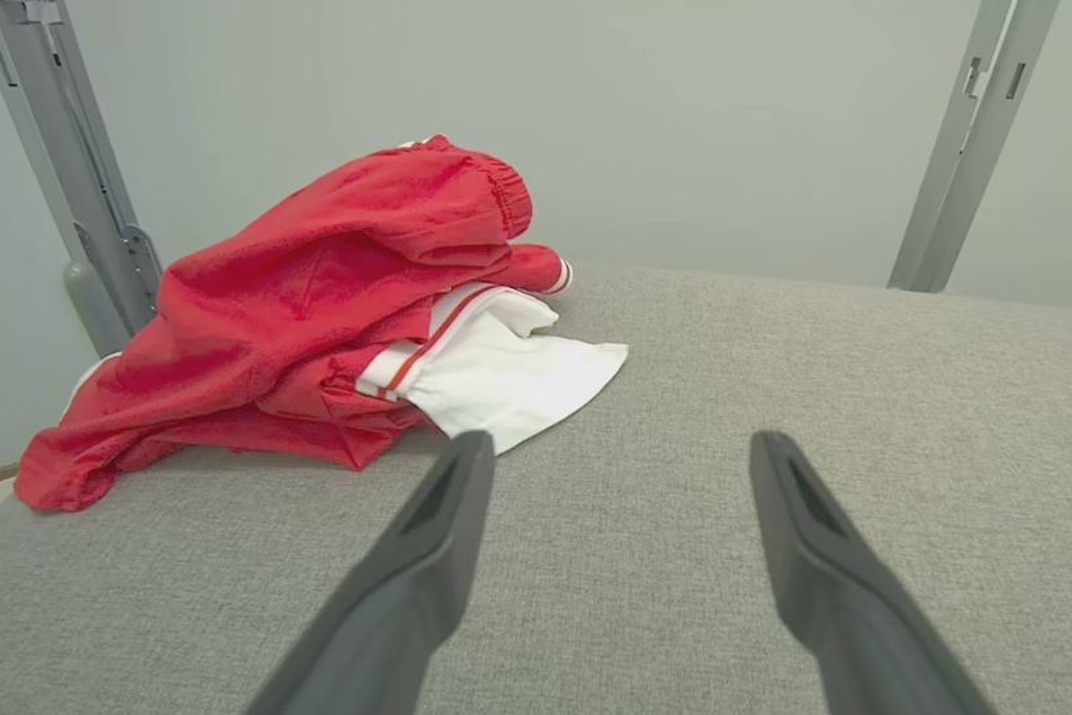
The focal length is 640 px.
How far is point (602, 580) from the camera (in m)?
0.25
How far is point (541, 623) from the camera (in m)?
0.24
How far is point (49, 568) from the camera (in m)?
0.25
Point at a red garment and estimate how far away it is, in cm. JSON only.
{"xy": [291, 300], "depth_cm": 27.6}
